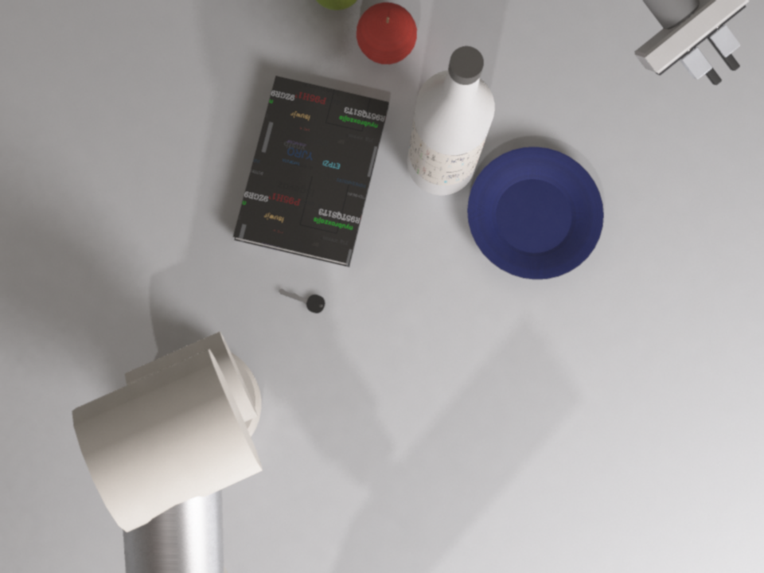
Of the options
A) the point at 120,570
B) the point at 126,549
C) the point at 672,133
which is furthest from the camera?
the point at 672,133

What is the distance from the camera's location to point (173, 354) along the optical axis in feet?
3.827

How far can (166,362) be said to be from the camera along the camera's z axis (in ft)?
3.796

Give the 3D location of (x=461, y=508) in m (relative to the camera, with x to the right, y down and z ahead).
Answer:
(0.084, 0.235, 1.278)

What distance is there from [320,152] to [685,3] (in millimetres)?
416

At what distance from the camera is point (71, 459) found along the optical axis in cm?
127.7

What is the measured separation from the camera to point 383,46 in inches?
51.85

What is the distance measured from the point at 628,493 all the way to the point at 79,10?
812mm

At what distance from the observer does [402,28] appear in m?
1.316

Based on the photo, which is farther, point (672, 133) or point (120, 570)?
point (672, 133)

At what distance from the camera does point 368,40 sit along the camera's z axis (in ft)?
4.331

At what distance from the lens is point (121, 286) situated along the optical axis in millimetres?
1313

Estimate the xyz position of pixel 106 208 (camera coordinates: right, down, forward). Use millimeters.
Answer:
(-303, -85, 1329)

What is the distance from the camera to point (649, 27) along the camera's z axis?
54.61 inches

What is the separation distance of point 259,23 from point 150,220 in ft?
0.851

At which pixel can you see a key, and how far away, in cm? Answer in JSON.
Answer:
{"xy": [309, 302], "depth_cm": 131.2}

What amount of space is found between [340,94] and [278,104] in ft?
0.226

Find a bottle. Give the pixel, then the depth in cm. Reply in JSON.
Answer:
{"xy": [450, 125], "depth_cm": 113.9}
